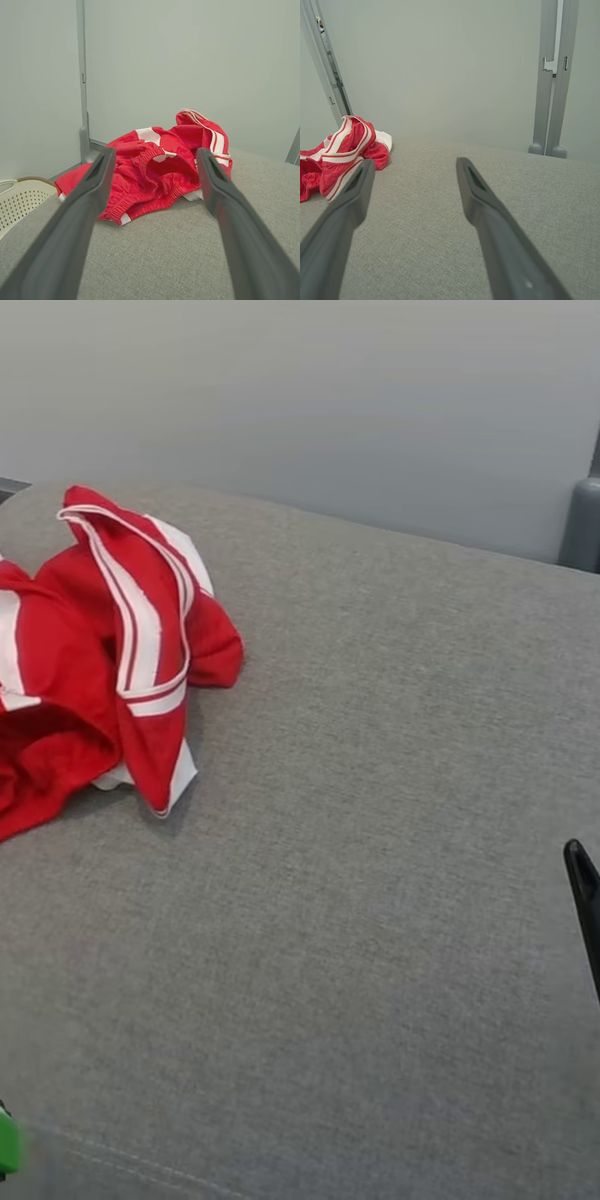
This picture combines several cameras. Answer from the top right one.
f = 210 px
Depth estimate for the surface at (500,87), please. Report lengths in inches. 28.3 in or so.
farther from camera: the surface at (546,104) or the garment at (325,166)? The surface at (546,104) is further.
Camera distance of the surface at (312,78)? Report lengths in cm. 79.6 cm or so.
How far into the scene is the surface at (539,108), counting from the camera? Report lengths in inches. It's about 27.3 in away.
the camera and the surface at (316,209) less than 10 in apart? No.
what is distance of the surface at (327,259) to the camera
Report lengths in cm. Around 5.6 cm.
